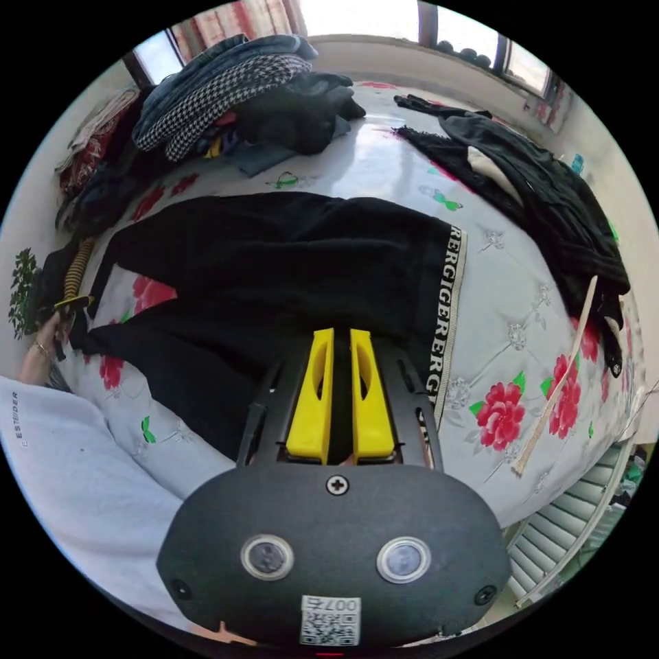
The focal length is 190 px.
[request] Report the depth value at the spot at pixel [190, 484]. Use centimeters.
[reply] 16.5 centimeters
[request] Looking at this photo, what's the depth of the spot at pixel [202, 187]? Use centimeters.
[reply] 29.3 centimeters
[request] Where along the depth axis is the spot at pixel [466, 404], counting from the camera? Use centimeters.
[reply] 17.4 centimeters
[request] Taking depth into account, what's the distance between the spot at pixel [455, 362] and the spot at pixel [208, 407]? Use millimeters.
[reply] 277 millimeters
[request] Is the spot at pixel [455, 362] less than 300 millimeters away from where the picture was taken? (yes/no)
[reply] yes
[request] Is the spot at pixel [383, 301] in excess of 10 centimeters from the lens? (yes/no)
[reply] yes
